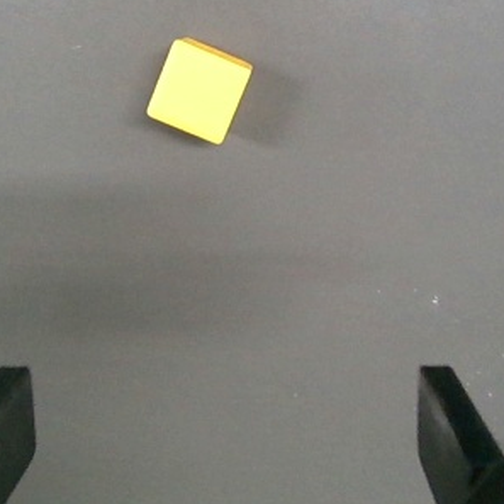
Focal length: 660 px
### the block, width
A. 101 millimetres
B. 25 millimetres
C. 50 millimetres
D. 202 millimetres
C. 50 millimetres

